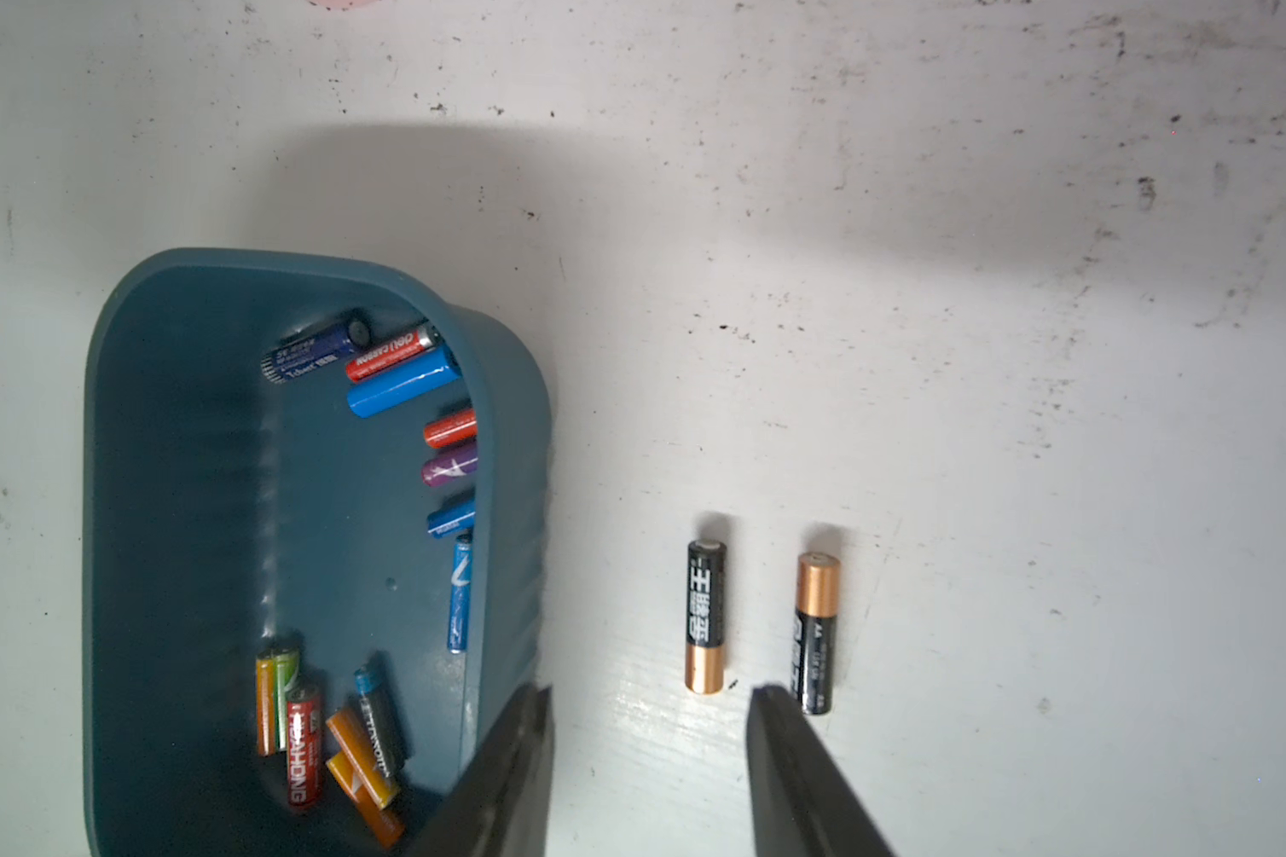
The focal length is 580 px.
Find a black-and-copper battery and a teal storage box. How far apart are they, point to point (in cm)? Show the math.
Black-and-copper battery: at (705, 555), depth ≈ 19.8 cm
Teal storage box: at (256, 502), depth ≈ 25.8 cm
Offset in the image plane ≈ 19.5 cm
Depth offset = 25.8 − 19.8 = 6.0 cm
Straight-line distance = √(offset in the image plane² + depth offset²) = √(19.5² + 6.0²) = 20.4 cm
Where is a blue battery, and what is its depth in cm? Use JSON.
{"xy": [426, 370], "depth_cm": 22.3}
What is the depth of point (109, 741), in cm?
22.1
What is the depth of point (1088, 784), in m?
0.181
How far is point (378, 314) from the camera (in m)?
0.240
